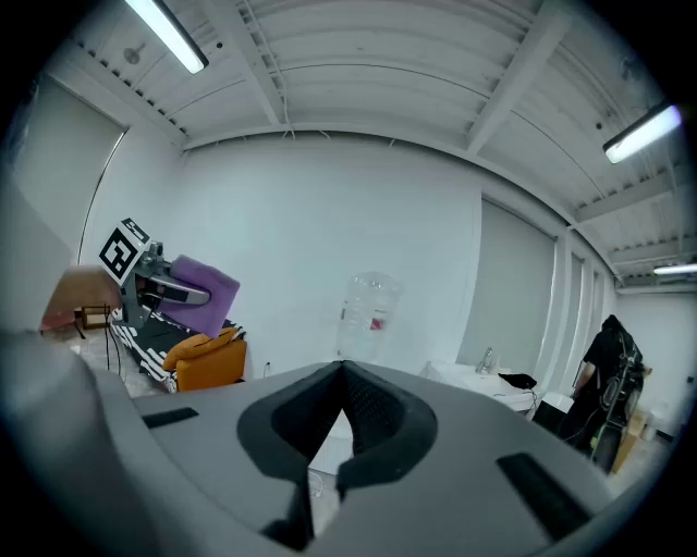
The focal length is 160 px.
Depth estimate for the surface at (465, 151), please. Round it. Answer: Somewhere near 106 cm.
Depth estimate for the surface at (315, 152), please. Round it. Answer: Somewhere near 140 cm.
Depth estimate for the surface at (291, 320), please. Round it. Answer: Somewhere near 129 cm.
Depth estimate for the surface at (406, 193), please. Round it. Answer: Somewhere near 127 cm.
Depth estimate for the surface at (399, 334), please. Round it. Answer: Somewhere near 120 cm.
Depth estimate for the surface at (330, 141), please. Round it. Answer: Somewhere near 139 cm.
